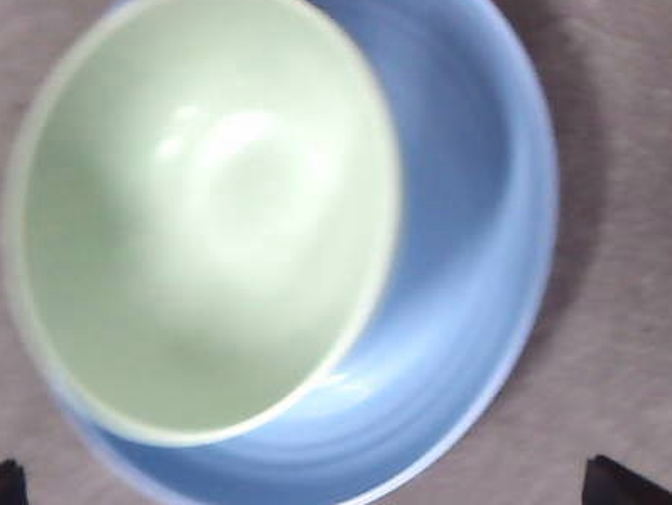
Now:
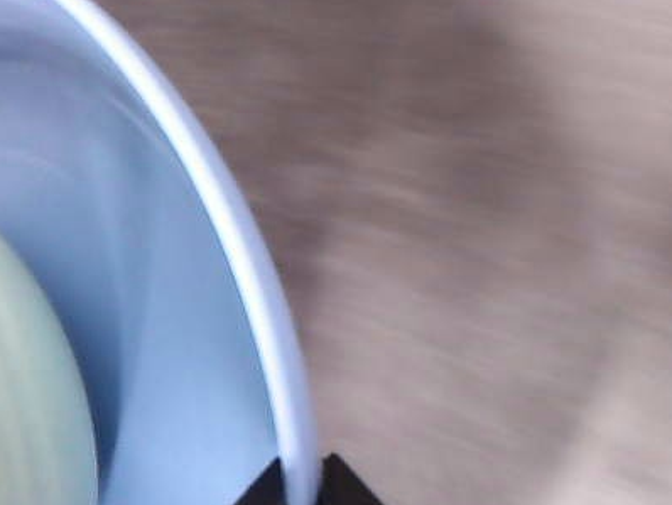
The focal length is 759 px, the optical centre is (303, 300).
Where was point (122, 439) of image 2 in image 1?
[123, 205]
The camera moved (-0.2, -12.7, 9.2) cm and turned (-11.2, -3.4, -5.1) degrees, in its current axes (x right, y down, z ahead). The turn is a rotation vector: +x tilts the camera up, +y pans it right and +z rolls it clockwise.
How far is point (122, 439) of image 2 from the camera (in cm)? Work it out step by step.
In image 1: (123, 205)
Lens distortion: small
Without the rotation = (123, 205) rotated by (11.2, 3.4, 5.1) degrees = (179, 36)
Disparity in y = 36 - 439 = -403 px
Pixels from centre = 36 - 300 = -264 px
Depth = (focal length · move down - pixels from centre · move ahead) / disparity = (759 · (-12.7) - (-264) · 9.2) / (-403) = (-9639.3 - (-2428.8)) / (-403) = -7210.5 / (-403) = 17.9 cm
